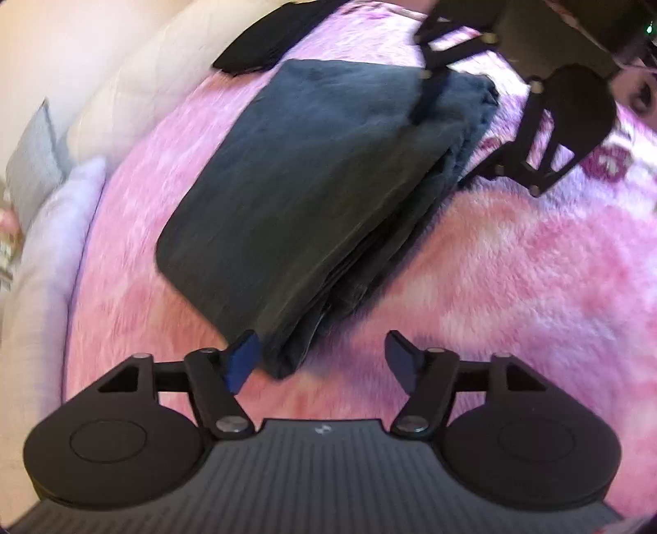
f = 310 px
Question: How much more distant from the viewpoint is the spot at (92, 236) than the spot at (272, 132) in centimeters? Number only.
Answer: 35.2

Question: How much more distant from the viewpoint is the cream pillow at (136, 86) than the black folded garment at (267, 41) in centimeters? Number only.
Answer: 16.6

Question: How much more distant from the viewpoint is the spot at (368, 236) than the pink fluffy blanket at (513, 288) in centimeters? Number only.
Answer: 4.4

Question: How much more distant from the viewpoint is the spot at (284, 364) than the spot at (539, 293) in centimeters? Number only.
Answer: 5.0

